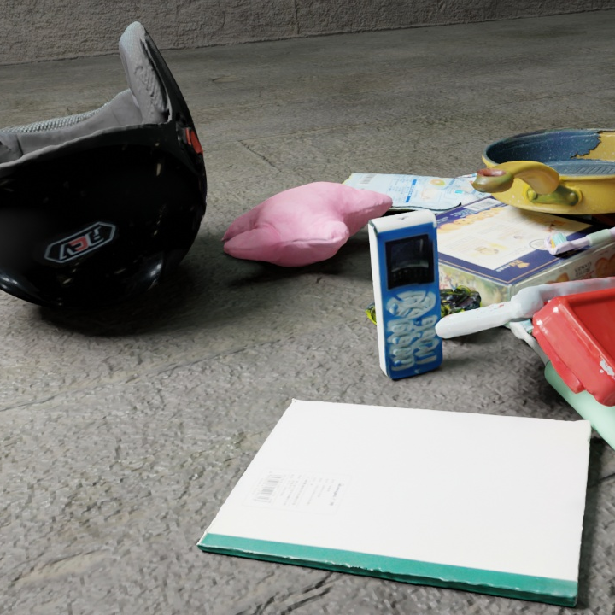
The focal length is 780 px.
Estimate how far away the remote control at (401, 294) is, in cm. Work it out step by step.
Opposite edges: (401, 213), (411, 376)
True size across the view ≈ 12.1 cm
Apparent size = √((411 - 401)² + (376 - 213)²) = 163 px
Distance = focal length · true size / apparent size = 780 · 12.1 / 163 = 57.9 cm
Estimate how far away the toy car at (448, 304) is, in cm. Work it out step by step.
Opposite edges: (368, 318), (480, 295)
True size across the view ≈ 9.7 cm
Apparent size = √((480 - 368)² + (318 - 295)²) = 114 px
Distance = focal length · true size / apparent size = 780 · 9.7 / 114 = 66.4 cm
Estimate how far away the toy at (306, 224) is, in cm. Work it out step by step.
Opposite edges: (223, 248), (391, 200)
True size across the view ≈ 18.3 cm
Apparent size = √((391 - 223)² + (248 - 200)²) = 175 px
Distance = focal length · true size / apparent size = 780 · 18.3 / 175 = 81.6 cm
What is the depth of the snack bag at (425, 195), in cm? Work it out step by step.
Opposite edges: (343, 183), (472, 185)
True size across the view ≈ 15.4 cm
Apparent size = √((472 - 343)² + (185 - 183)²) = 129 px
Distance = focal length · true size / apparent size = 780 · 15.4 / 129 = 93.1 cm
